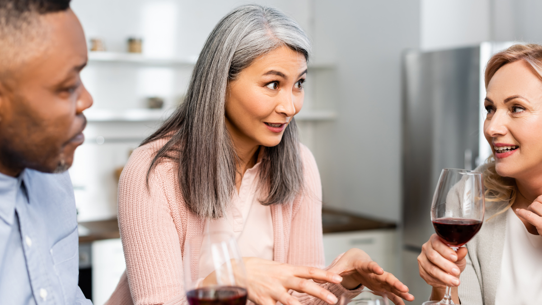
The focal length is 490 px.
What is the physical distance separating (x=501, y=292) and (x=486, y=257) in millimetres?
95

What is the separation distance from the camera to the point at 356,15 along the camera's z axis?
3492 millimetres

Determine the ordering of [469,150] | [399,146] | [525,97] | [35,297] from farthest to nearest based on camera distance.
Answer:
1. [399,146]
2. [469,150]
3. [525,97]
4. [35,297]

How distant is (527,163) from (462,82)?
1539 mm

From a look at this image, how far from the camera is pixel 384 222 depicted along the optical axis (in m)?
3.20

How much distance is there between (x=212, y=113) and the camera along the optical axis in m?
1.27

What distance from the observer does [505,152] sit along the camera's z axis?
4.02ft

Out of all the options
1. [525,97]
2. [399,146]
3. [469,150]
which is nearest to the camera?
[525,97]

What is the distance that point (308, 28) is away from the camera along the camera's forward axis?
402cm

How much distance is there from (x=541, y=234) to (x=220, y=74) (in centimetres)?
82

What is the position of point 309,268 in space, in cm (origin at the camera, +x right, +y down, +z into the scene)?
(7, 21, 90)

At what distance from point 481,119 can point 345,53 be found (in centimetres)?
131

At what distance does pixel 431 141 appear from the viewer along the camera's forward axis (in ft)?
9.16

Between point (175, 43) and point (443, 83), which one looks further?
point (175, 43)

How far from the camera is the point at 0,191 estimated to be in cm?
80

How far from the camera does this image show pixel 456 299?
3.85 feet

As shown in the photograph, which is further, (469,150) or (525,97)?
(469,150)

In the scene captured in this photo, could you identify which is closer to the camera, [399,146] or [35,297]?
[35,297]

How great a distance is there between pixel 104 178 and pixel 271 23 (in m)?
2.50

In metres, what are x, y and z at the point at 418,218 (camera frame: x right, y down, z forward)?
(0.85, 0.38, 2.85)

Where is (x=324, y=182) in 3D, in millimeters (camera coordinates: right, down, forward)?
(436, 241, 3980)

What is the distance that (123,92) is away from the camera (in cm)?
344

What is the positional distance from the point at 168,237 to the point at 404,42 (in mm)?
2357
